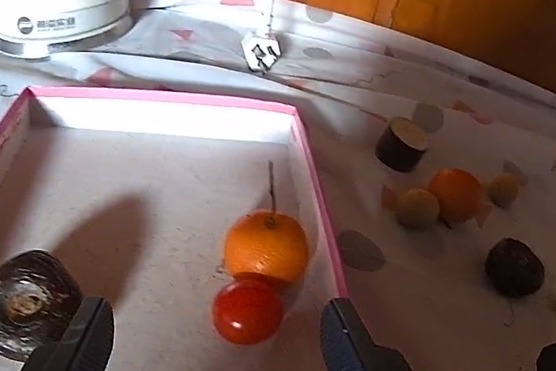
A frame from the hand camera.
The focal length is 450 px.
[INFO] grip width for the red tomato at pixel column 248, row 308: 3.1 cm
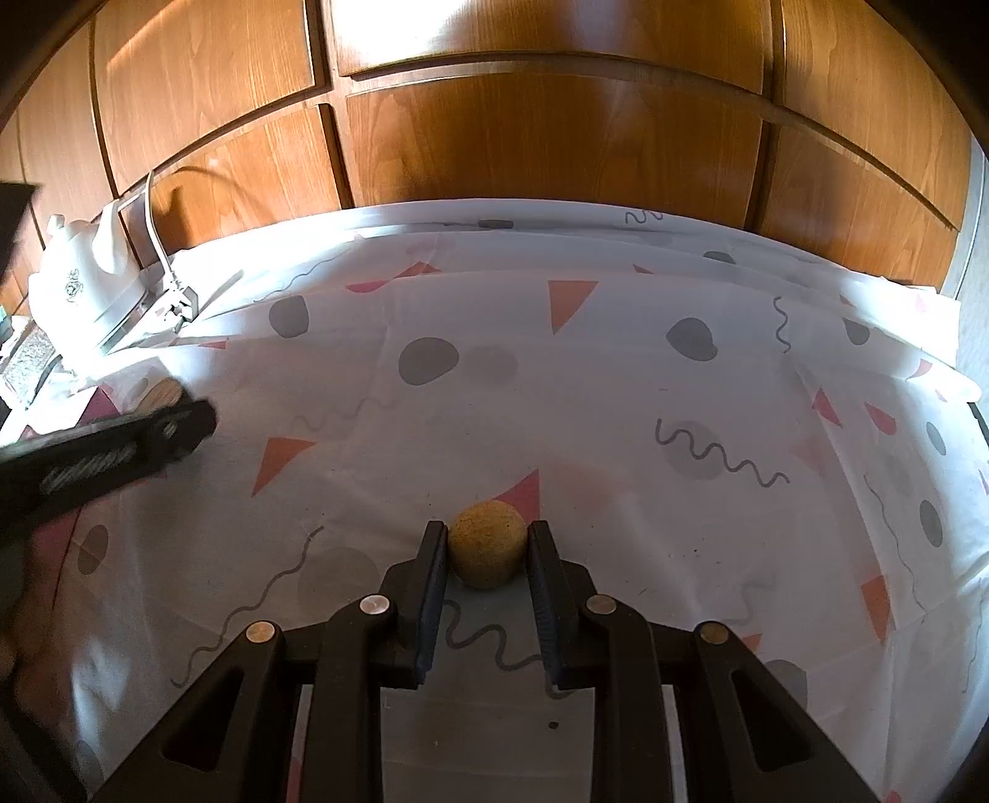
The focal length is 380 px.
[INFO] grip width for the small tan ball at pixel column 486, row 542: 2.6 cm
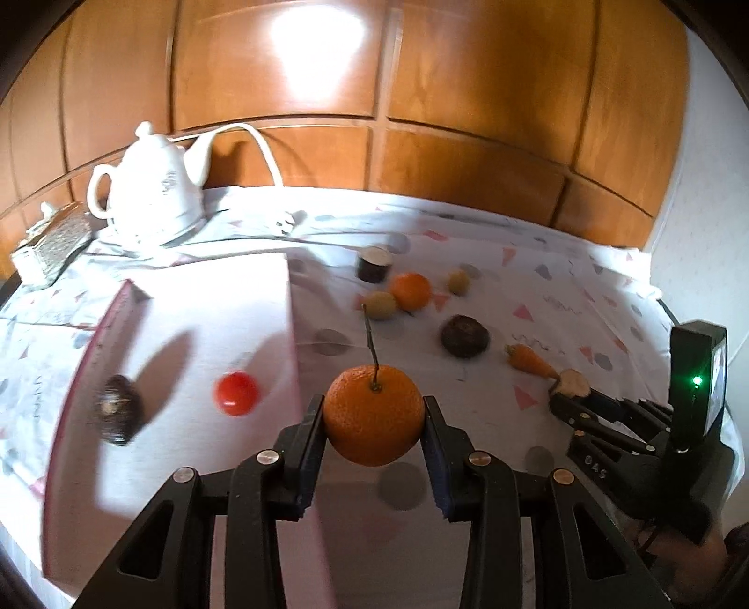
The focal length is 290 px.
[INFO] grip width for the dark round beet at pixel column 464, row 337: 4.0 cm
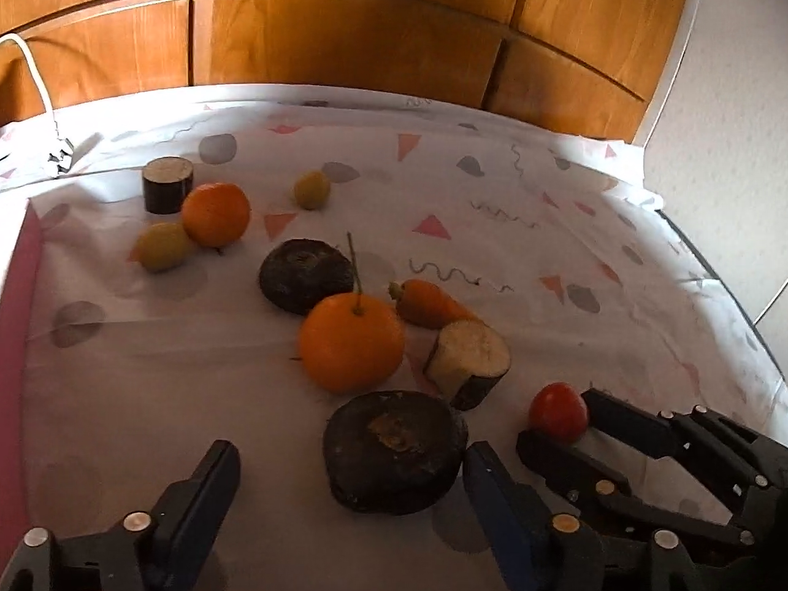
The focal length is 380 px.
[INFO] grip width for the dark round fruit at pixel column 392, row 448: 4.5 cm
